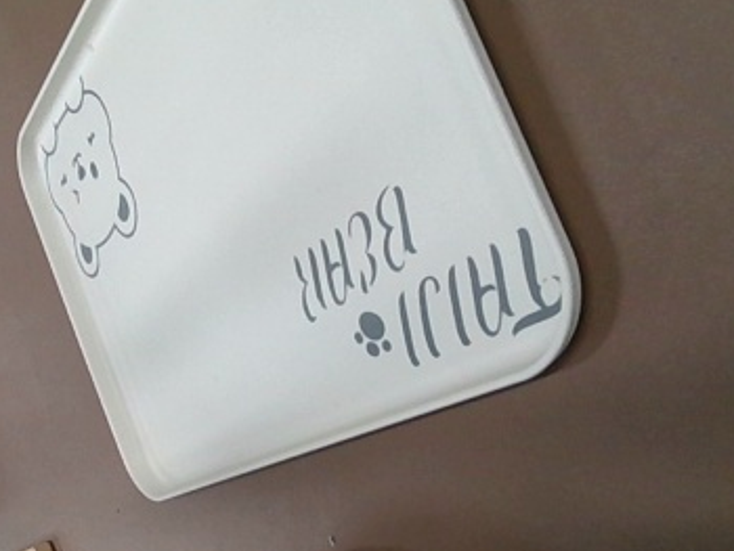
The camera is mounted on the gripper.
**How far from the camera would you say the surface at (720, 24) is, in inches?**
8.7 inches

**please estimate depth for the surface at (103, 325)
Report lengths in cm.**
53.1 centimeters

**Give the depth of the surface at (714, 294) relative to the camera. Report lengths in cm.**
23.5 centimeters

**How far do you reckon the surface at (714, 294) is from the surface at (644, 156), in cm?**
4.4 centimeters

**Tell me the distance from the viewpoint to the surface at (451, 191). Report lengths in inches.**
11.6 inches

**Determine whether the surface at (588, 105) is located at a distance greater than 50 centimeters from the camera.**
no

